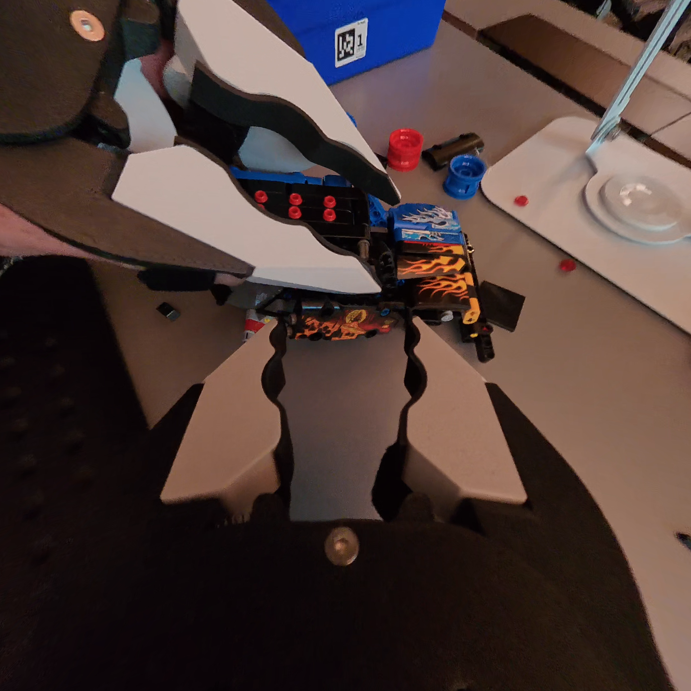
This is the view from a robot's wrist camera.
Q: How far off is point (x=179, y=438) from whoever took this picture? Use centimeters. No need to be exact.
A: Its depth is about 7 centimeters.
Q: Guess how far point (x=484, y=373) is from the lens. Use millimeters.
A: The depth is 195 millimeters.
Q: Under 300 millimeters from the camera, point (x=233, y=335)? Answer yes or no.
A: yes
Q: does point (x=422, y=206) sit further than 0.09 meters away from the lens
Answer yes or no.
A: yes
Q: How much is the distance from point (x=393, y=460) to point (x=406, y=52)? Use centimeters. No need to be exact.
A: 46 centimeters
